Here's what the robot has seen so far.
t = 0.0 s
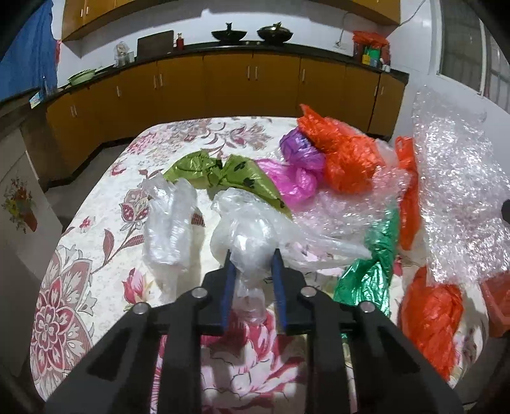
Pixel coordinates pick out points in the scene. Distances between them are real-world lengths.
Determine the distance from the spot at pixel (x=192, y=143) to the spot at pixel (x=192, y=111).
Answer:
52.7 in
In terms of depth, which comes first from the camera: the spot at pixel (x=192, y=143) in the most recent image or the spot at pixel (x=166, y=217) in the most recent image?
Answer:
The spot at pixel (x=166, y=217) in the most recent image
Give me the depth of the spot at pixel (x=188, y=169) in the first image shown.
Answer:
9.1 in
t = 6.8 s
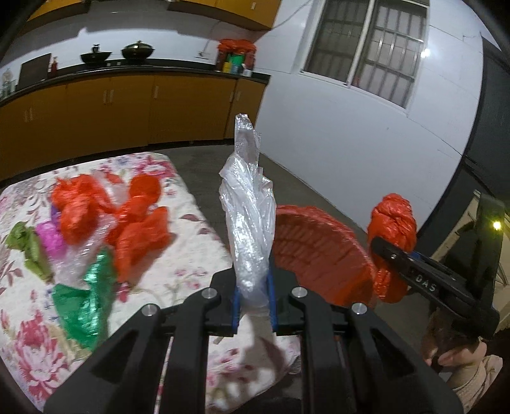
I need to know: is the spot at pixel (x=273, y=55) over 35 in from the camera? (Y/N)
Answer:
Y
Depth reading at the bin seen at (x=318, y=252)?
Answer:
17.7 in
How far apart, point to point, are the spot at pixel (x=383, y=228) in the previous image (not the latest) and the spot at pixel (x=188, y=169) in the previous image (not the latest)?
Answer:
8.8 in
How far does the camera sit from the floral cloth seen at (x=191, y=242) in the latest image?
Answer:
11.1 in
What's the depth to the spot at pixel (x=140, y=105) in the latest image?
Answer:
47.8 in
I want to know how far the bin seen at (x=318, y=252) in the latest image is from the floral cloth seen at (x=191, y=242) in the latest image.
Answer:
12.1 in
